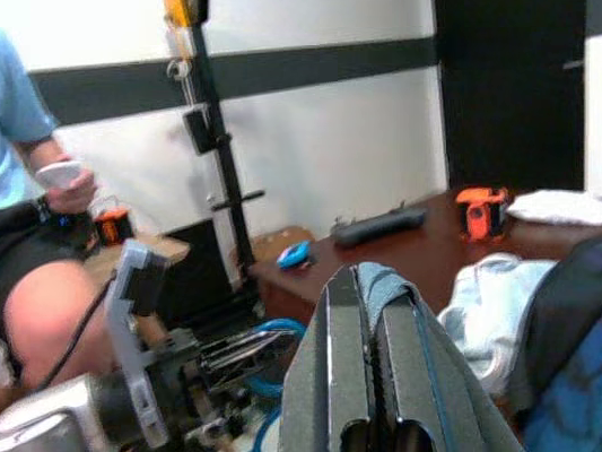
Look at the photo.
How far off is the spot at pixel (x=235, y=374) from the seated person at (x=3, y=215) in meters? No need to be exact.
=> 0.80
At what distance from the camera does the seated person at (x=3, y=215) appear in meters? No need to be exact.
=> 0.91
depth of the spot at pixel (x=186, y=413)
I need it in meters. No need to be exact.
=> 0.31
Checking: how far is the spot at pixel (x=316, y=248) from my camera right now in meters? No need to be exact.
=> 0.91
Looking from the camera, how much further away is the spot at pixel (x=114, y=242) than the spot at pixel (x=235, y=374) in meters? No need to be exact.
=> 0.81
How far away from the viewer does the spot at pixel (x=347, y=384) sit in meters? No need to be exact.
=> 0.07
